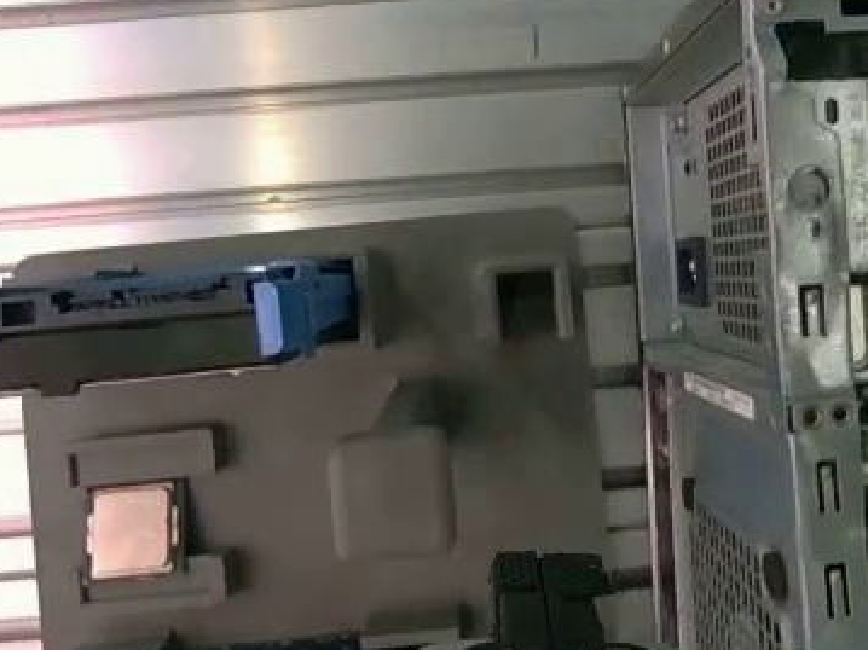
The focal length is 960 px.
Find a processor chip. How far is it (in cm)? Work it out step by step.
Location: (134, 520)
Endpoints: (129, 487), (137, 576)
Span in pixels = √((137 - 129)² + (576 - 487)²) = 89 px
True span ≈ 3.2 cm
Distance from the camera = focal length × true span / span in pixels = 960 × 3.2 / 89 = 34.5 cm
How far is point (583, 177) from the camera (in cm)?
38.2
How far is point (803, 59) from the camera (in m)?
0.21
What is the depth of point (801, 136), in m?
0.21
